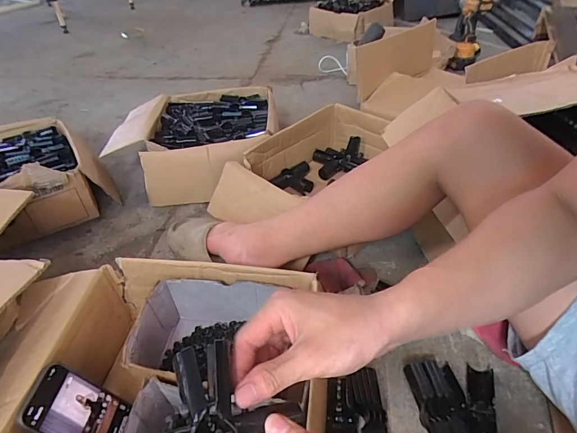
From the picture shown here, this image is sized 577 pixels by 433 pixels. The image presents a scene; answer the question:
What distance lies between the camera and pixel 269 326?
0.989 ft

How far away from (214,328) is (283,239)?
180 millimetres

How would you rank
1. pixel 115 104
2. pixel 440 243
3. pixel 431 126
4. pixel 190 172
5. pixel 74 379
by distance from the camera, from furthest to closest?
pixel 115 104 → pixel 190 172 → pixel 440 243 → pixel 431 126 → pixel 74 379

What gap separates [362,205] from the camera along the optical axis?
0.561 metres

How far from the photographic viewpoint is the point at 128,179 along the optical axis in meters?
1.000

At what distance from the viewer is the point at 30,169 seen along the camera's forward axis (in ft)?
2.460

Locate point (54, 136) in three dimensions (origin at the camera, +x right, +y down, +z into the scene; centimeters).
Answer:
(-62.7, -21.5, 98.8)

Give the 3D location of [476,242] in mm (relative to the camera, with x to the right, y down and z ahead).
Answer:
(171, 24, 352)

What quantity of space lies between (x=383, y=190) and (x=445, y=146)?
10.0 cm

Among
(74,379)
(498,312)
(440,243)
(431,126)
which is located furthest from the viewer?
(440,243)

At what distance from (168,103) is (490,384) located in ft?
3.310

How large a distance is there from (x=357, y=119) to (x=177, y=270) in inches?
23.40

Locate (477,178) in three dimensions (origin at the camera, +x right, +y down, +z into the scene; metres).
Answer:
(0.234, -0.048, 0.476)

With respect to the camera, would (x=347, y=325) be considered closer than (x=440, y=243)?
Yes

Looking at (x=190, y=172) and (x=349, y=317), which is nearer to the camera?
(x=349, y=317)

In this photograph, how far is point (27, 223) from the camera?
2.607ft

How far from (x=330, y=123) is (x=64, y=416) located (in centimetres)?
81.8

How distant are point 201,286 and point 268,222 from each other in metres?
0.149

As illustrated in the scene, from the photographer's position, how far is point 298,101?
4.449 feet

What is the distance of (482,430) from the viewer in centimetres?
49.6

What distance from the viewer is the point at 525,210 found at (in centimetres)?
35.9

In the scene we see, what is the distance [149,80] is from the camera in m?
1.641

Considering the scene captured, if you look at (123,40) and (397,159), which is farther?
(123,40)
